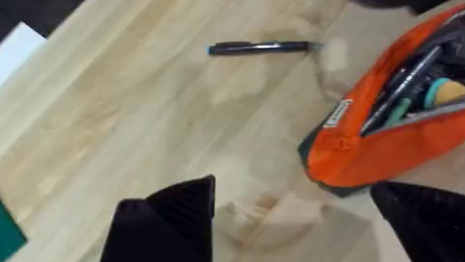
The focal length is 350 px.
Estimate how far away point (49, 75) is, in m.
0.49
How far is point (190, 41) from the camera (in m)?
0.48
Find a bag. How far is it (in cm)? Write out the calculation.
Location: (410, 125)
Opposite edges: (376, 61), (438, 155)
Size in the image = √((438 - 376)² + (155 - 61)²) = 113 px
Real size ≈ 11.0 cm
Distance = focal length · real size / size in the image = 350 · 11.0 / 113 = 34.1 cm
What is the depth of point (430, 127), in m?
0.33
